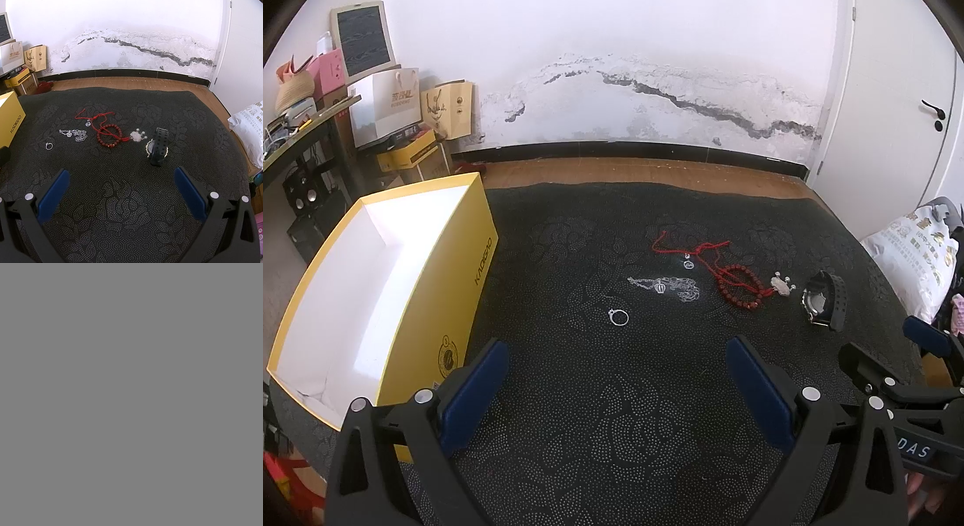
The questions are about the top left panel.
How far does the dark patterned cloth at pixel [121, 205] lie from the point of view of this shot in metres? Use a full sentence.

The distance between the camera and the dark patterned cloth at pixel [121, 205] comes out to 0.194 m.

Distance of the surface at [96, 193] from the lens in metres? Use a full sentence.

Seen from the camera, the surface at [96, 193] lies at a depth of 0.205 m.

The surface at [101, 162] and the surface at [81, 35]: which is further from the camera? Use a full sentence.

Of the two, the surface at [101, 162] and the surface at [81, 35], the farther is the surface at [81, 35].

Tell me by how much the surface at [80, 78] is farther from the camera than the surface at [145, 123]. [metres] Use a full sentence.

Taking the surface at [145, 123] as the reference, the surface at [80, 78] is farther away by 1.148 m.

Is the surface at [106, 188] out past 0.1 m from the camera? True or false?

True

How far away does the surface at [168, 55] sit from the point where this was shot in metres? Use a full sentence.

Relative to the camera, the surface at [168, 55] sits at a depth of 1.311 m.

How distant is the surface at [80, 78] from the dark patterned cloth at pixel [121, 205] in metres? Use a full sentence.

The 3D distance between the dark patterned cloth at pixel [121, 205] and the surface at [80, 78] comes to 1.663 m.

